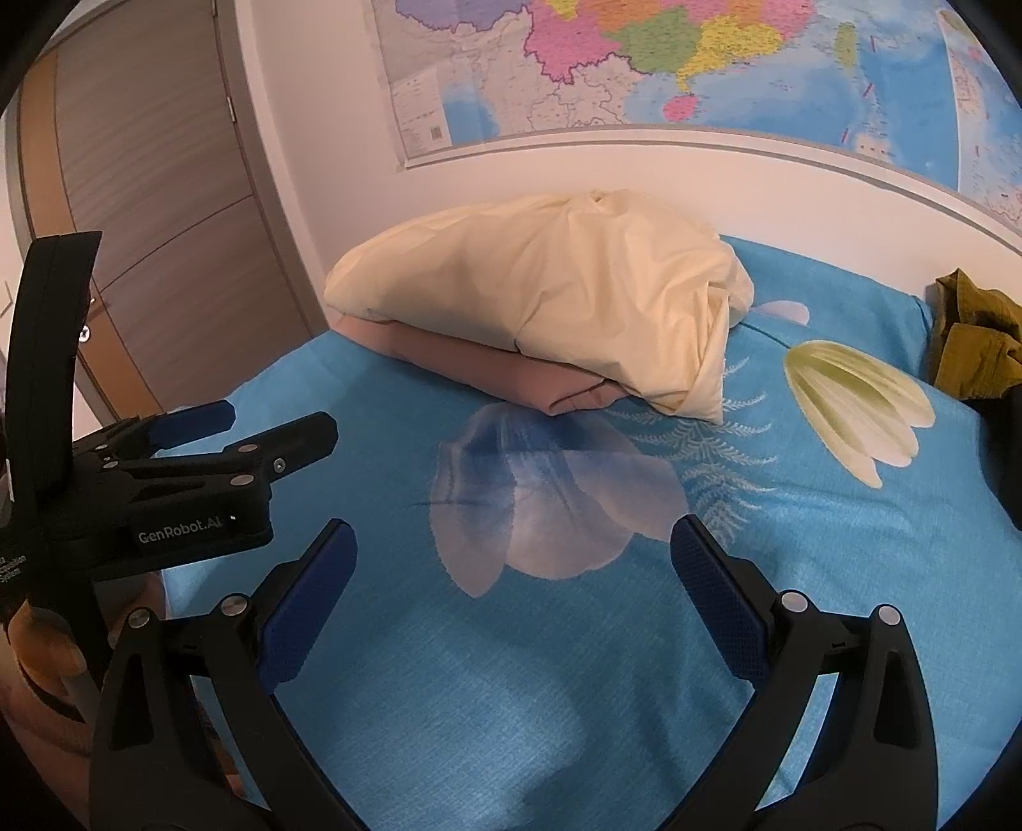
For the pink garment at x=548, y=388, the width is 2.8 cm.
The pink garment at x=548, y=388 sits 21.8 cm from the camera.
The vector from the big map at x=498, y=73 to the pink garment at x=548, y=388 has a length of 39.8 cm.
